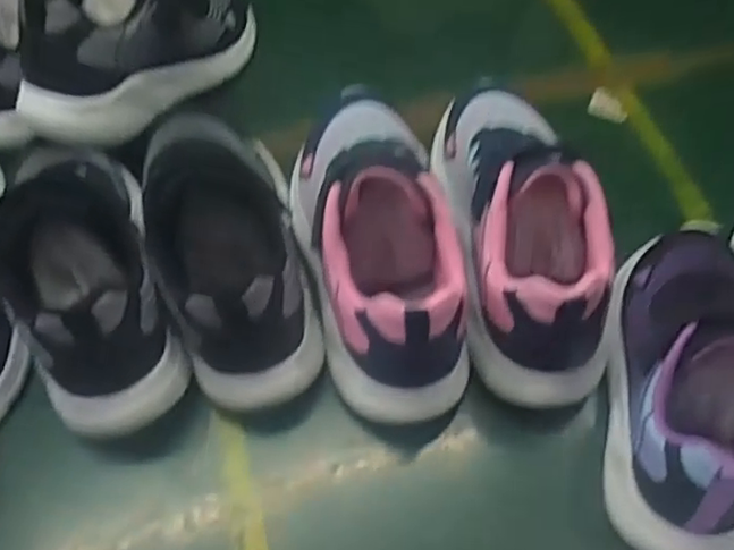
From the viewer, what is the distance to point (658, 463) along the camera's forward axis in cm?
35.6

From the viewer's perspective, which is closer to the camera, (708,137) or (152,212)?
(152,212)

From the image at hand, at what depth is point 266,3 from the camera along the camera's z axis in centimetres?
93.7

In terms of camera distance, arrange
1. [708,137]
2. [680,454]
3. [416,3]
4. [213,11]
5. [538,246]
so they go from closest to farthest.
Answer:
[680,454] < [538,246] < [213,11] < [708,137] < [416,3]

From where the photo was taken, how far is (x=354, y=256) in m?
0.447

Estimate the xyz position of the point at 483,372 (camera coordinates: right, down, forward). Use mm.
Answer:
(69, 57, 431)

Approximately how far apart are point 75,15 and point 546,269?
0.326 m

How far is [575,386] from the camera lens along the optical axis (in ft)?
1.337

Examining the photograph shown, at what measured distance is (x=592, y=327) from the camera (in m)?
0.399

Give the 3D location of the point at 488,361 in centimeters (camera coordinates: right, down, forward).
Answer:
(7.1, 5.1, 43.0)

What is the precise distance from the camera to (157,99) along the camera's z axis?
52.8 centimetres

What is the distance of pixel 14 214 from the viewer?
40.0 centimetres

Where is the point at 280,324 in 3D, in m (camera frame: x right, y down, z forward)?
(-0.049, 0.029, 0.423)

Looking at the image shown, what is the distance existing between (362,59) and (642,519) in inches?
29.63

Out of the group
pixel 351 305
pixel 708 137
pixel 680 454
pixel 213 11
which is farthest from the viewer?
pixel 708 137

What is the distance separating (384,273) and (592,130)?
0.519 metres

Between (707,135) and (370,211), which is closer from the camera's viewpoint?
(370,211)

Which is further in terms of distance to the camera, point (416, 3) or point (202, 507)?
point (416, 3)

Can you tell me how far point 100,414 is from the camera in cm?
40.4

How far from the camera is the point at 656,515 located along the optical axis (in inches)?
14.52

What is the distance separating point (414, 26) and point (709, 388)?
722 mm

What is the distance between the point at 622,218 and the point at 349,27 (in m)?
0.421

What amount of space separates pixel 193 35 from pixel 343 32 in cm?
46.9
